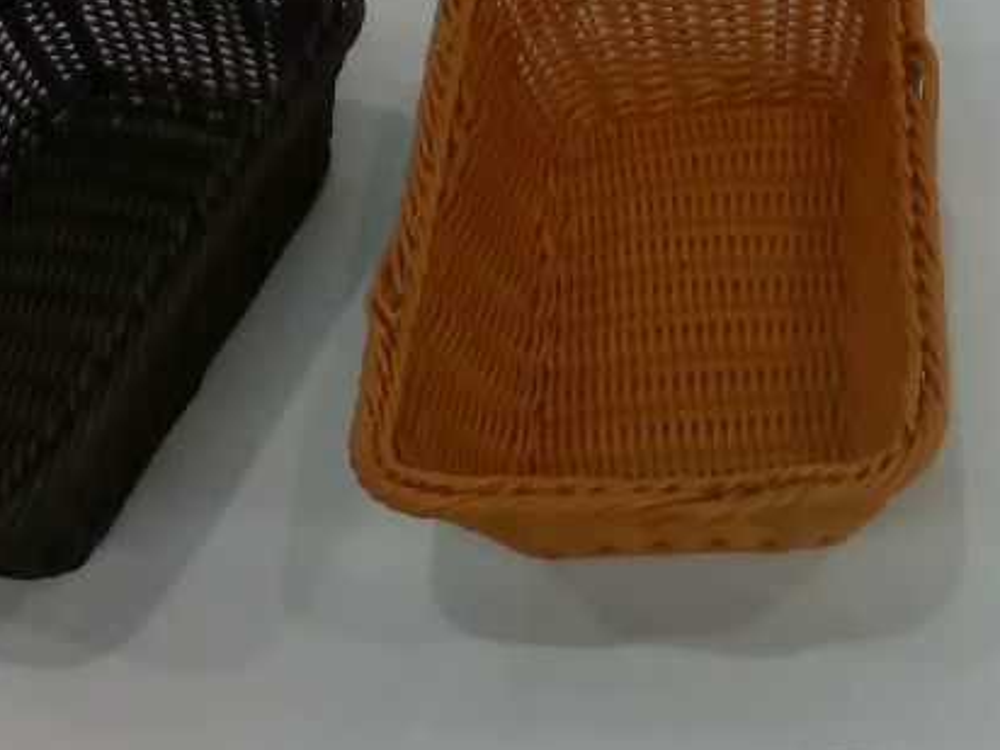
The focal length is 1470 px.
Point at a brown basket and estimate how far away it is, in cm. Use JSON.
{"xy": [663, 231], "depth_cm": 60.7}
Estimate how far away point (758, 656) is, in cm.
51.1
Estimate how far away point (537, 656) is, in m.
0.521
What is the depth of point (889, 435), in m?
0.473
